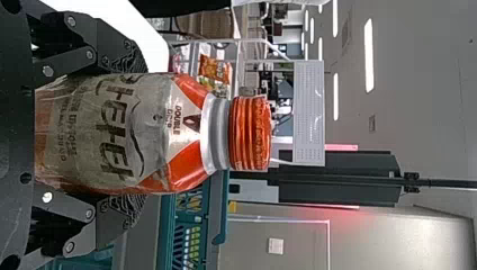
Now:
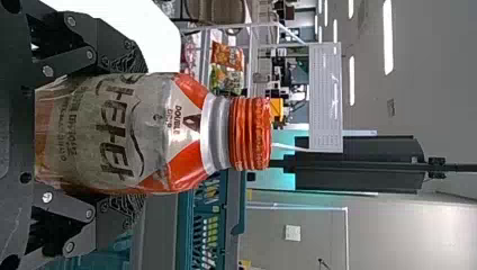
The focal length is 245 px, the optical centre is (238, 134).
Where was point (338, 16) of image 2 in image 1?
[323, 34]
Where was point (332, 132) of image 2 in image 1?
[315, 146]
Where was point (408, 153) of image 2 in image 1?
[386, 168]
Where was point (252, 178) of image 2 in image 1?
[236, 190]
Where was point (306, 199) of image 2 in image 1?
[288, 212]
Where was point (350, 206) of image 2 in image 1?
[332, 219]
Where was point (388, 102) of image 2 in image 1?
[370, 119]
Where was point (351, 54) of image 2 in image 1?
[335, 71]
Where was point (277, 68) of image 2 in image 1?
[264, 81]
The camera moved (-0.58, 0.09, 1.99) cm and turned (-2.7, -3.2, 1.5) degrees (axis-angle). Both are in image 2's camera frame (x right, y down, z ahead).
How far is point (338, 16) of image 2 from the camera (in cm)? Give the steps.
Match in image 1: (323, 34)
Lens distortion: small
Without the rotation = (323, 34) rotated by (2.7, 3.2, -1.5) degrees = (338, 15)
Parallax in y = 15 - 16 = -1 px, too small to triangulate
Depth ~ 728.3 cm
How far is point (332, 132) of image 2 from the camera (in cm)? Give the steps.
Match in image 1: (315, 146)
Lens distortion: small
Without the rotation = (315, 146) rotated by (2.7, 3.2, -1.5) degrees = (330, 132)
Parallax in x = 330 - 332 = -2 px, too small to triangulate
Depth ~ 145.2 cm
